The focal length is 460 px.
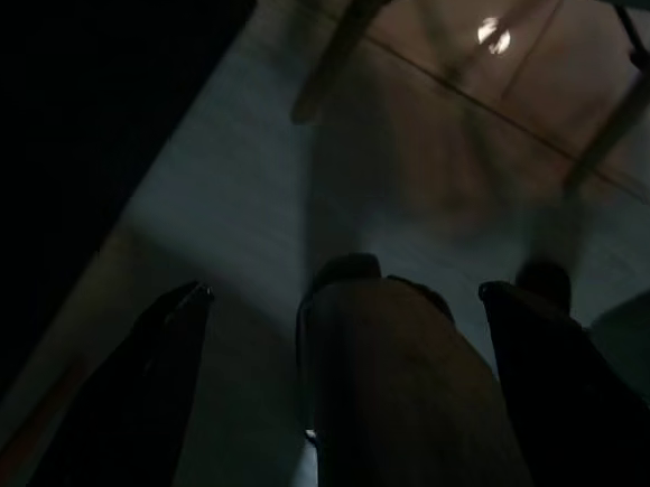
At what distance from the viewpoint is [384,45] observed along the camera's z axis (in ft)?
1.82

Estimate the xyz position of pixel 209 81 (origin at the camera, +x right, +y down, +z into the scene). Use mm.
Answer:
(-148, -207, 582)

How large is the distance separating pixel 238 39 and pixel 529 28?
36.5cm

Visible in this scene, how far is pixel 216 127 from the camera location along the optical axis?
0.59 metres

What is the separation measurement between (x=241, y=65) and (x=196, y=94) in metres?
0.07

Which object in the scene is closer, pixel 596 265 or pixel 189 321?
pixel 189 321

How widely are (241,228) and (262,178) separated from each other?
2.73 inches

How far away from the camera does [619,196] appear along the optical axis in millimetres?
587

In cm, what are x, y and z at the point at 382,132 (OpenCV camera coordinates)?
(7.3, -14.1, 58.3)

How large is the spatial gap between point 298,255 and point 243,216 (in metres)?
0.09

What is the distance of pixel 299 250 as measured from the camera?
1.896 ft

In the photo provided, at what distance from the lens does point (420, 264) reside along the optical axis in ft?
1.93

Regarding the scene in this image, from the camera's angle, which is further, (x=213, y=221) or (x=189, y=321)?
(x=213, y=221)

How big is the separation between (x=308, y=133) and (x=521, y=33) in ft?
0.96

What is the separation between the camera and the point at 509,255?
1.928 ft

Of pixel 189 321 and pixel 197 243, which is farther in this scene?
pixel 197 243

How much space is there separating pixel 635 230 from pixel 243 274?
1.650 ft

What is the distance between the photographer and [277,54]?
1.913ft

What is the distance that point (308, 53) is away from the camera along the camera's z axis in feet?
1.90

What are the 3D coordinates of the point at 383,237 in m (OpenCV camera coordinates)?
(0.075, -0.007, 0.585)

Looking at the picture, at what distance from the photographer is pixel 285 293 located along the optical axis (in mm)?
582
